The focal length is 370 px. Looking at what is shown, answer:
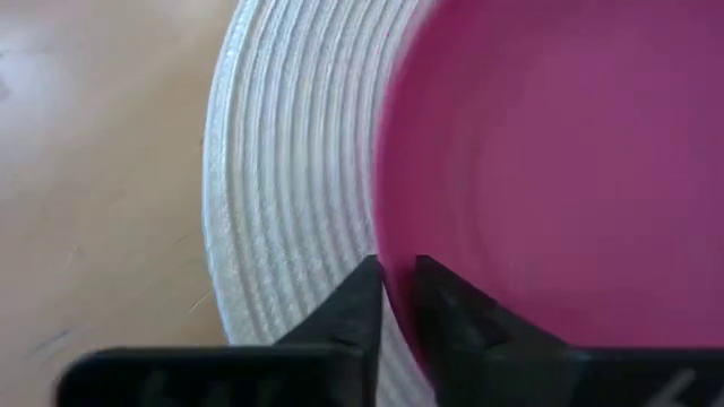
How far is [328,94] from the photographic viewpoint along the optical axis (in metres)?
0.13

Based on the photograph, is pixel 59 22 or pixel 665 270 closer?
pixel 665 270

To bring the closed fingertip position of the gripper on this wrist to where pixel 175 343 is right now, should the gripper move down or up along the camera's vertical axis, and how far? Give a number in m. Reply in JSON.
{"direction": "down", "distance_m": 0.025}

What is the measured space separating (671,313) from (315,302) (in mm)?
112

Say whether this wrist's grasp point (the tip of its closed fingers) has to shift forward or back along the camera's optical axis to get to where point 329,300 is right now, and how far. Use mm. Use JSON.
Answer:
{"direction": "back", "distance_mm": 34}

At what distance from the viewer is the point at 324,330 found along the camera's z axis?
0.205ft

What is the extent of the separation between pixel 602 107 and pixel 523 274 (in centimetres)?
6.4

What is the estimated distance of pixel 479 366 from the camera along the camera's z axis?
5.9 centimetres

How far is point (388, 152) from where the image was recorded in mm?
116

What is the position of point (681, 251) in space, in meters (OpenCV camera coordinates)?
(0.101, 0.014, 0.116)

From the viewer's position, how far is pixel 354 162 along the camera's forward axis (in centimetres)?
12.5

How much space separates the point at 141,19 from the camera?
14.1cm

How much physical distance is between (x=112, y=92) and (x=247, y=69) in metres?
0.05

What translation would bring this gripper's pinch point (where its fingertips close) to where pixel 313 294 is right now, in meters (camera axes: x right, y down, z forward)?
(-0.027, 0.009, 0.009)

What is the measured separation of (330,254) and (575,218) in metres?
0.08

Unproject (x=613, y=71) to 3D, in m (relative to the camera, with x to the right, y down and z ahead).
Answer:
(0.086, -0.047, 0.125)

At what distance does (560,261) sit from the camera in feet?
0.38

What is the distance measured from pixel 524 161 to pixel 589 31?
0.175 feet

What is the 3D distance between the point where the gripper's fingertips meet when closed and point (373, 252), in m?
0.01

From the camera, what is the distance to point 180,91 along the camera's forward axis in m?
0.14

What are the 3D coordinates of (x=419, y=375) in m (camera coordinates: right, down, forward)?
(0.016, 0.049, 0.105)

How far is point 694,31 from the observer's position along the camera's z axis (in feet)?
0.42

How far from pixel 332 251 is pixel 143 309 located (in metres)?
0.07

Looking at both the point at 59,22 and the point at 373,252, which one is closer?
the point at 373,252
